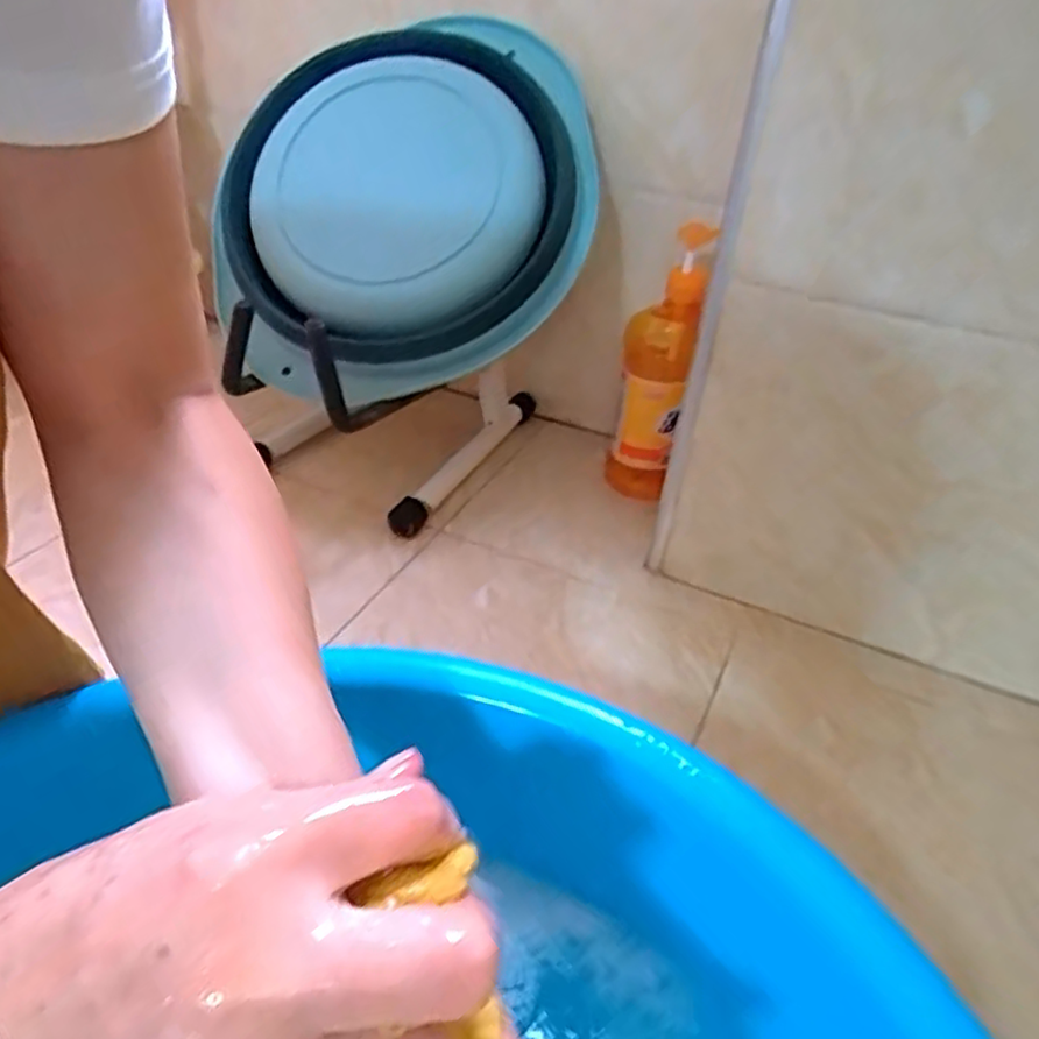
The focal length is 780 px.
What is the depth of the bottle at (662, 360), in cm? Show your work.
Endpoints: (690, 220), (626, 497)
Actual size ≈ 29.3 cm
Apparent size = √((690 - 626)² + (497 - 220)²) = 284 px
Depth = focal length · actual size / apparent size = 780 · 29.3 / 284 = 80.5 cm
